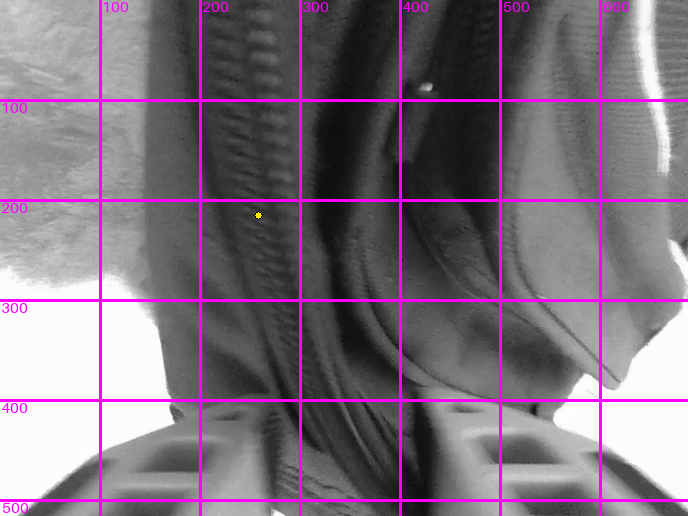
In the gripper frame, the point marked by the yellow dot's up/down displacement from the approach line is 4.7 cm up.
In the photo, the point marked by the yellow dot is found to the left of the gripper.
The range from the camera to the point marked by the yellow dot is 6.9 cm.
